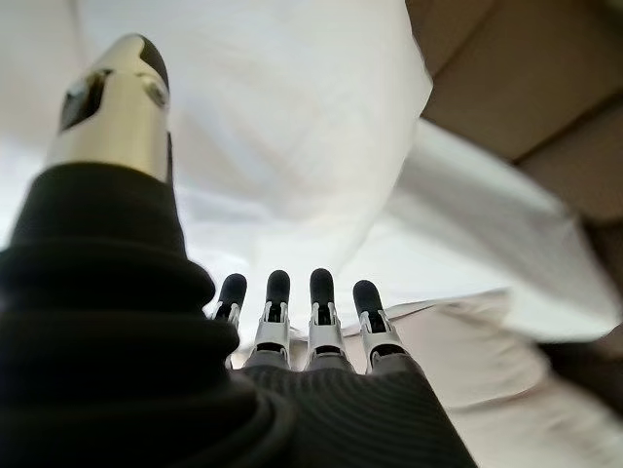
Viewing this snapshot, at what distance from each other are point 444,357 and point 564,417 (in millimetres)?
180

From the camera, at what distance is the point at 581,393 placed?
17.79 inches

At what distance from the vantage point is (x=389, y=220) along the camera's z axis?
370mm

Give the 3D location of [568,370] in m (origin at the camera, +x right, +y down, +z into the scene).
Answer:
(0.416, 0.235, 0.468)

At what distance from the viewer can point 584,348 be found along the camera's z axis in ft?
1.602

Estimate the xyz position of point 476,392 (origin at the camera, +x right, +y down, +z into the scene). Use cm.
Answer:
(28.3, 27.1, 47.6)

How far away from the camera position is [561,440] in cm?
45.3

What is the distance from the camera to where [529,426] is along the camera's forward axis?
46.3 cm

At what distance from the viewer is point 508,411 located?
46.8cm

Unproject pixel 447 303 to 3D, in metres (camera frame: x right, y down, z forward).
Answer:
(0.232, 0.132, 0.458)

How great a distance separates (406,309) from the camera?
47.7 cm

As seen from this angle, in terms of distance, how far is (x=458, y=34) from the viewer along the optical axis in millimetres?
342

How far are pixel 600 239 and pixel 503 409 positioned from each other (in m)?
0.301

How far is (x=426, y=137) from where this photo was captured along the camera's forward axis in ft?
1.350
